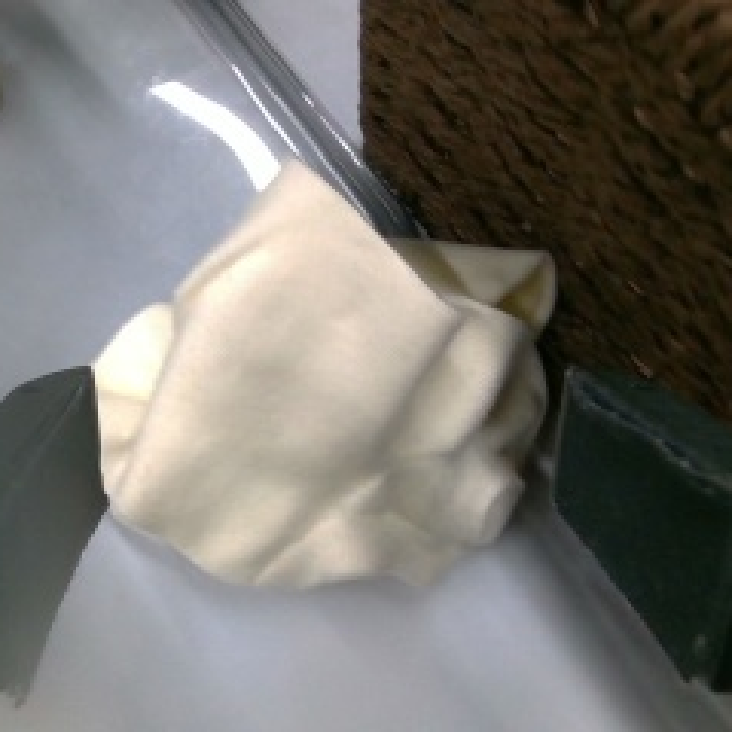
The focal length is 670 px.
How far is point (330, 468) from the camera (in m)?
0.14
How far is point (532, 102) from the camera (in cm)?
12.3
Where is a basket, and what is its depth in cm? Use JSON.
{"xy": [663, 138], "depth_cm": 9.8}
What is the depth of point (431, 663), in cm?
16.2
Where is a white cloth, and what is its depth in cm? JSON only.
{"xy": [321, 391], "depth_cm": 13.3}
